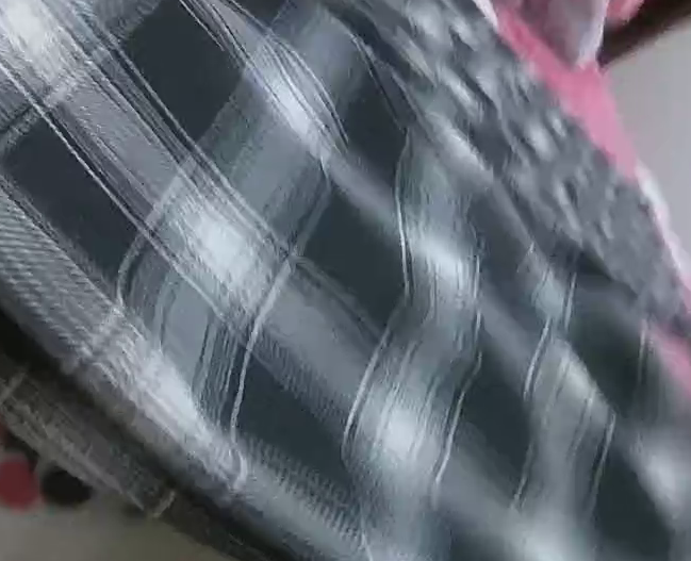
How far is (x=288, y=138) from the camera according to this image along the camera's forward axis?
0.608 feet

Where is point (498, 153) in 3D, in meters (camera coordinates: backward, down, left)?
(-0.351, -0.057, -0.066)

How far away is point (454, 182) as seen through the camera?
250 millimetres

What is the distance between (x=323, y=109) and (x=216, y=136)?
0.156 ft

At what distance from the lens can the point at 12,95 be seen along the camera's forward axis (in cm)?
12.0

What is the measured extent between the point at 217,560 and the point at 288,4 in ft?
0.465

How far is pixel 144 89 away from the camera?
150mm

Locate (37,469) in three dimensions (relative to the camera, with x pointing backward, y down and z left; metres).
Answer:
(-0.132, 0.031, 0.055)

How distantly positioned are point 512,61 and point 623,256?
0.163m

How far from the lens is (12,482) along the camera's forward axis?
0.424 ft

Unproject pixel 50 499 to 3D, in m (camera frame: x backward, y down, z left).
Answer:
(-0.134, 0.037, 0.054)

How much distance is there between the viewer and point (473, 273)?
227 mm

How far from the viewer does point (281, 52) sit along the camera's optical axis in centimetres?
19.9

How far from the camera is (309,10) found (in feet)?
0.721

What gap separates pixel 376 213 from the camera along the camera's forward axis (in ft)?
0.669
